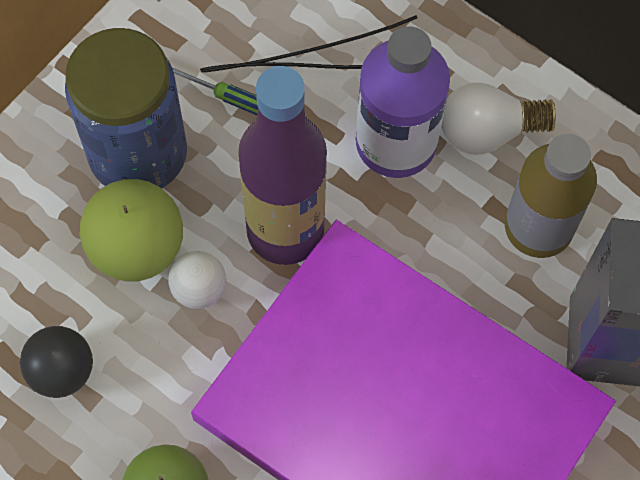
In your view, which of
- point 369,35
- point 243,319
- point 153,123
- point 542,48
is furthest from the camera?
point 542,48

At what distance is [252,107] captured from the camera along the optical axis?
1.10m

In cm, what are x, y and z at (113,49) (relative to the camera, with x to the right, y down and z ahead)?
(-14.5, -13.4, 98.2)

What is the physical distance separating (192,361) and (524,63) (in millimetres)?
361

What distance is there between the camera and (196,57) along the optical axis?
1131 mm

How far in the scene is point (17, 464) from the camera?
1.01 metres

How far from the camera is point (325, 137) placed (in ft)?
3.63

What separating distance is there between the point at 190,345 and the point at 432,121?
24.4 centimetres

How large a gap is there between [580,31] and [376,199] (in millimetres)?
555

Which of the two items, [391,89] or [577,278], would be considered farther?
[577,278]

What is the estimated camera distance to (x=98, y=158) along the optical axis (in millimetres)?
1031

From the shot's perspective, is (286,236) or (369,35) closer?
(286,236)

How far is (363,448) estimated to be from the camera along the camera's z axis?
988mm

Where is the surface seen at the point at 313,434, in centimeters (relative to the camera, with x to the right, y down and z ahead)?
(-0.5, 13.8, 99.2)

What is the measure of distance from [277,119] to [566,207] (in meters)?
0.23

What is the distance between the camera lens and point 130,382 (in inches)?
40.59

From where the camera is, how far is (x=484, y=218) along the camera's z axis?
42.59 inches

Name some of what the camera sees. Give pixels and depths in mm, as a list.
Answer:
- jar [126,107]: 965 mm
- ball [197,280]: 1017 mm
